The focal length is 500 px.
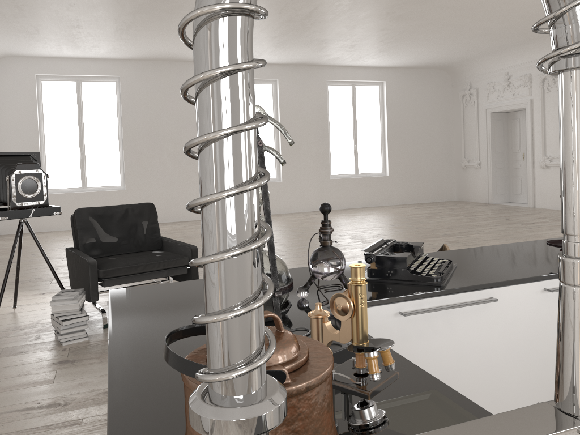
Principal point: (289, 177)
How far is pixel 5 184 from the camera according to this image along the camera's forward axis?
436 centimetres

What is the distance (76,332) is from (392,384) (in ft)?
11.5

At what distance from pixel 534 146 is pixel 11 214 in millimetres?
11241

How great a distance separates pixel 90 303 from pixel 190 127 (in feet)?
24.6

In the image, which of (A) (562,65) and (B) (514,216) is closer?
(A) (562,65)

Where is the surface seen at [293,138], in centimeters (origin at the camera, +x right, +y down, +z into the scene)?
(8, -101, 1294)

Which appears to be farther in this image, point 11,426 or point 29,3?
point 29,3

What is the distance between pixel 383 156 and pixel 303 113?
271 centimetres

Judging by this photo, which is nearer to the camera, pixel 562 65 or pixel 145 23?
pixel 562 65

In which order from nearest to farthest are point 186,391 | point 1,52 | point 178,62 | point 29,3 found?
point 186,391
point 29,3
point 1,52
point 178,62

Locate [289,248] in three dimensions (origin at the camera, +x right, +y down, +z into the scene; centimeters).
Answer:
(0, 109, 770)

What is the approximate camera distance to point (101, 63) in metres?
11.4

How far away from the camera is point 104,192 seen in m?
11.4

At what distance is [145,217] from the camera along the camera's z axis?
5144 millimetres

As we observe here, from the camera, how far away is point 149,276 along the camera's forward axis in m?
4.37

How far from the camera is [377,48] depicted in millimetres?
11360

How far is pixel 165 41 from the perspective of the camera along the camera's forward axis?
999 cm

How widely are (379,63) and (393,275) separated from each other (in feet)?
39.5

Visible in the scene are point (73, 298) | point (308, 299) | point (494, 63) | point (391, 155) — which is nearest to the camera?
point (308, 299)

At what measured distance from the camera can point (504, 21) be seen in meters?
9.48

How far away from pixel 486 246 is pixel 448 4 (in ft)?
22.4

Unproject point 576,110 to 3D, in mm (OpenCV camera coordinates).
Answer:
(120, -28, 210)

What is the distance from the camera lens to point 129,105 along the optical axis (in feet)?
38.0
